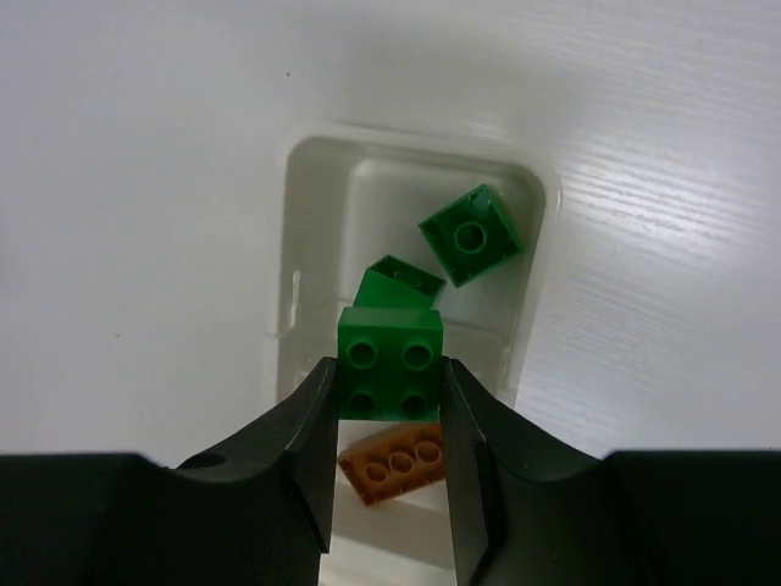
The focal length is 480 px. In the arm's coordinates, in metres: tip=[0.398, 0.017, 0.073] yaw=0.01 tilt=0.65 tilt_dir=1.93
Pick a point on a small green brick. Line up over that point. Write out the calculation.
Small green brick: pixel (392, 283)
Going straight down, the gripper lands at: (390, 368)
Error right in the picture ≈ -0.014 m
Error up in the picture ≈ 0.015 m
Picture right, in the arm's axes = (cos(yaw), sin(yaw)) = (cos(0.01), sin(0.01)) = (1.000, 0.010)
Picture up, in the arm's axes = (-sin(yaw), cos(yaw)) = (-0.010, 1.000)
Move = error right * picture right + error up * picture up = -0.014 * (1.000, 0.010) + 0.015 * (-0.010, 1.000) = (-0.014, 0.015) m
Goal = tip + move = (0.398, 0.017) + (-0.014, 0.015) = (0.384, 0.032) m
Length of the move = sqrt((-0.014)^2 + 0.015^2) = 0.021 m
Lined up already (within 0.02 m)? 0.021 >= 0.02, so no
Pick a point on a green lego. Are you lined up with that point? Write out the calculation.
Green lego: pixel (470, 235)
Going straight down, the gripper lands at: (390, 368)
Error right in the picture ≈ 0.016 m
Error up in the picture ≈ 0.034 m
Picture right, in the arm's axes = (cos(yaw), sin(yaw)) = (cos(0.01), sin(0.01)) = (1.000, 0.010)
Picture up, in the arm's axes = (-sin(yaw), cos(yaw)) = (-0.010, 1.000)
Move = error right * picture right + error up * picture up = 0.016 * (1.000, 0.010) + 0.034 * (-0.010, 1.000) = (0.016, 0.034) m
Goal = tip + move = (0.398, 0.017) + (0.016, 0.034) = (0.414, 0.051) m
Length of the move = sqrt(0.016^2 + 0.034^2) = 0.038 m
Lined up (within 0.02 m)? 0.038 >= 0.02, so no
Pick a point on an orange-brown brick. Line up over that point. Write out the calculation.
Orange-brown brick: pixel (399, 460)
Going straight down, the gripper lands at: (390, 368)
Error right in the picture ≈ -0.017 m
Error up in the picture ≈ -0.083 m
Picture right, in the arm's axes = (cos(yaw), sin(yaw)) = (cos(0.01), sin(0.01)) = (1.000, 0.010)
Picture up, in the arm's axes = (-sin(yaw), cos(yaw)) = (-0.010, 1.000)
Move = error right * picture right + error up * picture up = -0.017 * (1.000, 0.010) + (-0.083) * (-0.010, 1.000) = (-0.016, -0.083) m
Goal = tip + move = (0.398, 0.017) + (-0.016, -0.083) = (0.382, -0.066) m
Length of the move = sqrt((-0.016)^2 + (-0.083)^2) = 0.085 m
Lined up already (within 0.02 m)? 0.085 >= 0.02, so no
